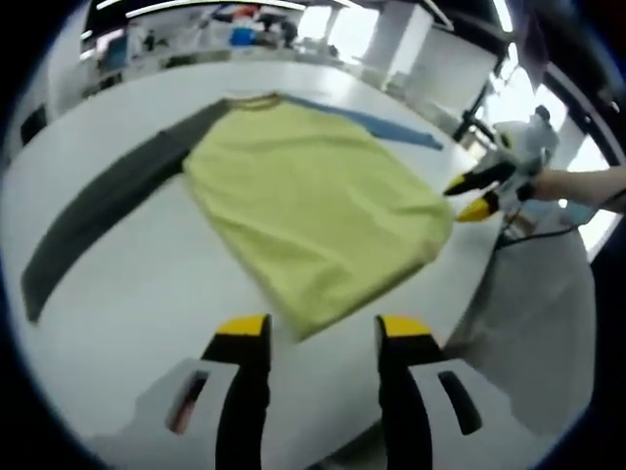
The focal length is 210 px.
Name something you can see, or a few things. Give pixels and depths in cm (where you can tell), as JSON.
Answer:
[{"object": "white table", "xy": [147, 294], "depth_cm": 10.7}, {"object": "blue sleeve", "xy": [377, 122], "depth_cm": 43.7}, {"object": "dark grey sleeve", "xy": [108, 201]}, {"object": "yellow-green shirt", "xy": [313, 201], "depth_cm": 20.3}]

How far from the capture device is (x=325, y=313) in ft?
0.443

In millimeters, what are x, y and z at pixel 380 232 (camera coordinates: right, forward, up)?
(58, 200, -3)

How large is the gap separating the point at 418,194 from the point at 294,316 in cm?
23.6

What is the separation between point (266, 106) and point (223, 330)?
376mm

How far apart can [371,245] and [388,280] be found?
37 millimetres

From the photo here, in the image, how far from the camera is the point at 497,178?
21.7cm

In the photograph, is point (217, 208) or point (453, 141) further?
point (453, 141)

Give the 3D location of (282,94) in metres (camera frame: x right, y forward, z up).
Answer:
(-0.088, 0.394, 0.303)

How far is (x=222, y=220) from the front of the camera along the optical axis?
0.522 ft

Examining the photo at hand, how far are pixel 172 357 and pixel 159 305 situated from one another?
0.039 metres

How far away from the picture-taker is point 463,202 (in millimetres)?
324

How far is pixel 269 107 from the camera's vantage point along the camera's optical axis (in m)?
0.330

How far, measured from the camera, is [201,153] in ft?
0.658

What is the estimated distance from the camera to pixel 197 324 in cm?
11.0

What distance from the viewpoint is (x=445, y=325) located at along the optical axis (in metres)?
0.159

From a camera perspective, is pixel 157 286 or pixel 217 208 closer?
pixel 157 286

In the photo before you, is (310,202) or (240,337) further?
(310,202)
